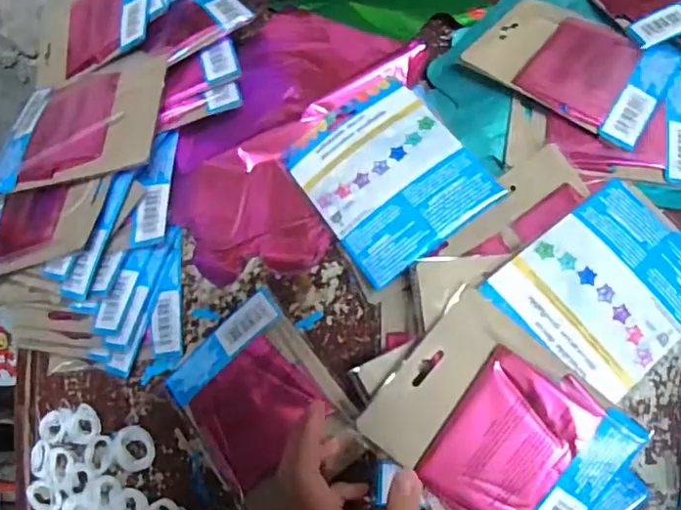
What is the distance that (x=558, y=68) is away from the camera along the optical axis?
44.3 cm

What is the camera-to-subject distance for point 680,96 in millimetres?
417

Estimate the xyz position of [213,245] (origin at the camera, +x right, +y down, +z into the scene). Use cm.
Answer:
(-10.6, -1.0, 49.8)

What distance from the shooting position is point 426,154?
0.45 metres

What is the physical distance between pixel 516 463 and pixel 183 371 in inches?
10.79

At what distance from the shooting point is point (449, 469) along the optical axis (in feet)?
1.16

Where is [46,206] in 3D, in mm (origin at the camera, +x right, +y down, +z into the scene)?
(-239, -48, 447)

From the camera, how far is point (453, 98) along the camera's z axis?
18.70 inches

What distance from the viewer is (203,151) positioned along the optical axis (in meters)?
0.53

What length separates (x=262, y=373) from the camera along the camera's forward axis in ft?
1.49

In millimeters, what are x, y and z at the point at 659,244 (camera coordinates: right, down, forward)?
(218, -13, 376)

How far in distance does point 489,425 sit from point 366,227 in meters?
0.17

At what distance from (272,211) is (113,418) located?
0.740ft

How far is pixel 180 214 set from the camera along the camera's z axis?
1.681 ft

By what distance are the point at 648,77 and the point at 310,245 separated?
297mm

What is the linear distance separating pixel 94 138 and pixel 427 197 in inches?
10.33

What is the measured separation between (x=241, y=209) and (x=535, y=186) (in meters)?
0.23

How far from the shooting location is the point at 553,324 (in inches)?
14.40
